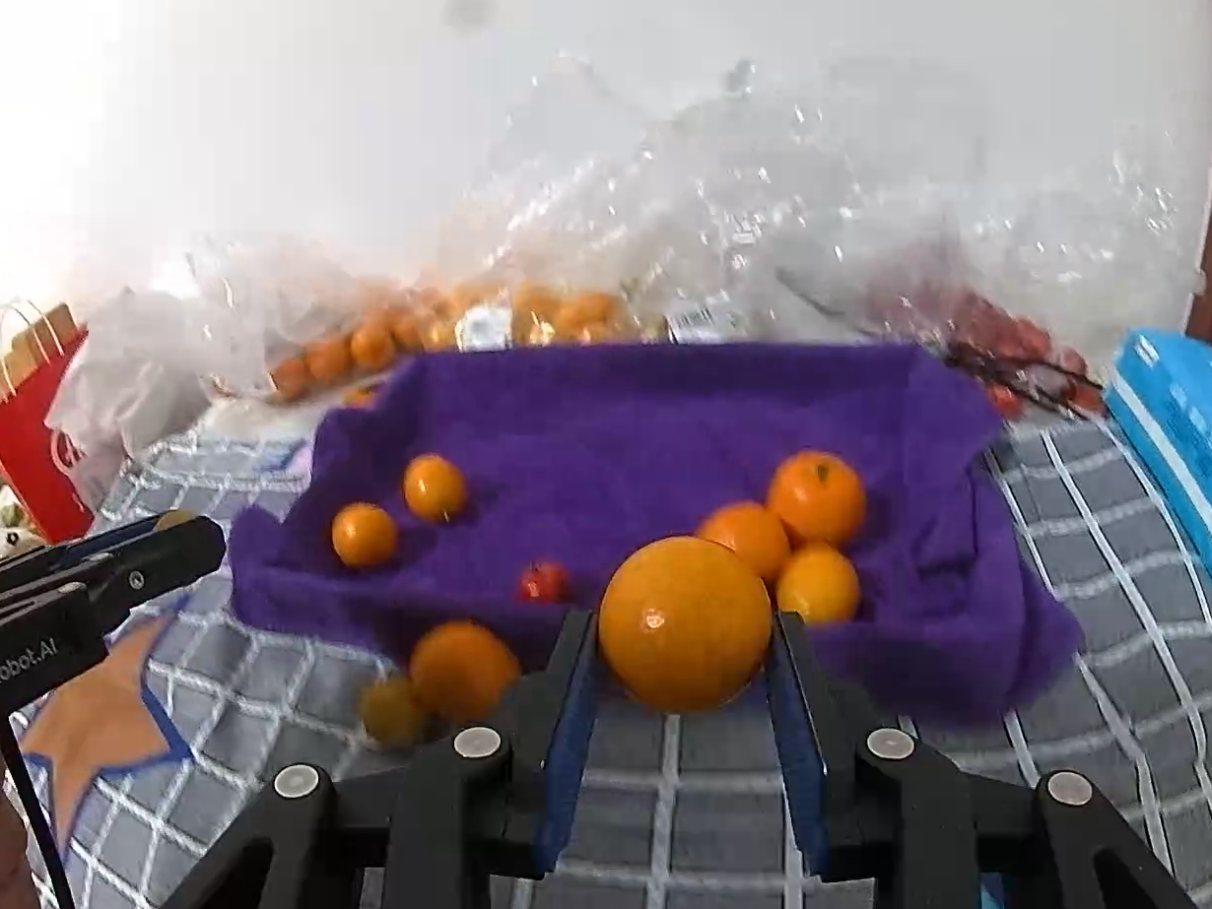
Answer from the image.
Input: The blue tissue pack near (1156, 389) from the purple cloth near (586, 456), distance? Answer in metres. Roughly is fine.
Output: ~0.32 metres.
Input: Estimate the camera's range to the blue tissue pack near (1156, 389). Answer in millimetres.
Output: ~258 millimetres.
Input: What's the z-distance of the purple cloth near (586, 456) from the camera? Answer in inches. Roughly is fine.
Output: ~13 inches.
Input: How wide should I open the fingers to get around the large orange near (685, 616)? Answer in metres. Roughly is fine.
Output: ~0.03 metres.
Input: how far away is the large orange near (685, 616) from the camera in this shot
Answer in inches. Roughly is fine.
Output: ~4 inches.
